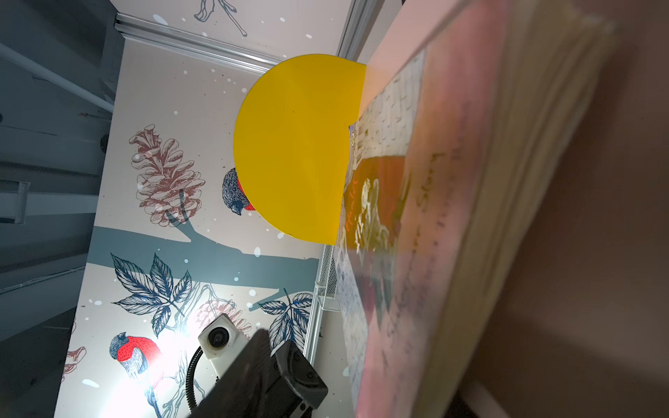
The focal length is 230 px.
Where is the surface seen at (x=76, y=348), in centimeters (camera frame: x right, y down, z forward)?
(-61.5, 32.0, 56.2)

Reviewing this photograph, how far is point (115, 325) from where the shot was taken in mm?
577

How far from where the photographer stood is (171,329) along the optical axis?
1.968 feet

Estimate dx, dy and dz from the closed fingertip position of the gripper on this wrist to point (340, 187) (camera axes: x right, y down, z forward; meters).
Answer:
(0.010, -0.070, 0.182)

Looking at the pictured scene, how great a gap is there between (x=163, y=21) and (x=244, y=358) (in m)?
0.750

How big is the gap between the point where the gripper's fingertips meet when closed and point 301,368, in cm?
19.0

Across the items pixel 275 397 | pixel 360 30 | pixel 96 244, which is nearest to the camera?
pixel 275 397

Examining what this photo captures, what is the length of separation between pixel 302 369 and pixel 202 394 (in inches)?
22.21

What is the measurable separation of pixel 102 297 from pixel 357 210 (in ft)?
2.358

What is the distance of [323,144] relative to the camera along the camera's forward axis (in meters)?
0.271

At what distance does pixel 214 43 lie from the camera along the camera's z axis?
0.580m

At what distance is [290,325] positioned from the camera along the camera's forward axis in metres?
0.652

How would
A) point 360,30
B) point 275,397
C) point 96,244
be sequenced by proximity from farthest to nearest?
1. point 96,244
2. point 360,30
3. point 275,397

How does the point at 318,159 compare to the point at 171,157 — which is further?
the point at 171,157

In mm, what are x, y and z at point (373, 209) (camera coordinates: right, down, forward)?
(28, 2, 162)

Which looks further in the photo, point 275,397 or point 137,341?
point 137,341

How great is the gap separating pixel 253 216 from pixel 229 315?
0.254 metres

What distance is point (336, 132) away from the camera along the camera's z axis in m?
0.272

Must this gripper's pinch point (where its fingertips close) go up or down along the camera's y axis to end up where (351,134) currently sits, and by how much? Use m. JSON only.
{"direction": "up", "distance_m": 0.126}

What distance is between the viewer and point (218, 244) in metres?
0.623

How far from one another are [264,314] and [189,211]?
0.323m

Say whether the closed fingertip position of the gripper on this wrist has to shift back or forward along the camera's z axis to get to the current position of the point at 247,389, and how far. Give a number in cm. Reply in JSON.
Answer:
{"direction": "back", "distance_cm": 2.4}

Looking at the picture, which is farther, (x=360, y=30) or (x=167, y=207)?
(x=167, y=207)

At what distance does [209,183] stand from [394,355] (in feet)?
2.099

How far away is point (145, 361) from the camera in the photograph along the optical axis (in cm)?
58.8

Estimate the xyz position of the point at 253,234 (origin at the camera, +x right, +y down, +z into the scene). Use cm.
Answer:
(-21.6, 7.5, 63.8)

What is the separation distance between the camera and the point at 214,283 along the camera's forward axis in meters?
0.620
